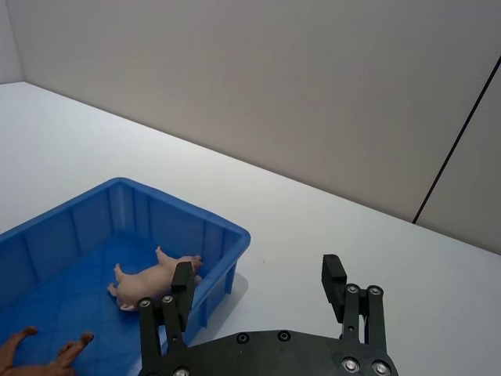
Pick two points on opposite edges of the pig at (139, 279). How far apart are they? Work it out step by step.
Actual size ≈ 8.3 cm
Edge pixels: (111, 294), (188, 256)
Apparent size = √((188 - 111)² + (294 - 256)²) = 86 px
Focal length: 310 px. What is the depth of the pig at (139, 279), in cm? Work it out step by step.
Distance from the camera = focal length · actual size / apparent size = 310 · 8.3 / 86 = 29.9 cm
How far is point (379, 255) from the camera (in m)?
0.413
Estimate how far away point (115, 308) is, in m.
0.291
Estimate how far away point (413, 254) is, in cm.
42.2
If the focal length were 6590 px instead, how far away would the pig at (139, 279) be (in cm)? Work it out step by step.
Distance from the camera = focal length · actual size / apparent size = 6590 · 8.3 / 86 = 636.0 cm
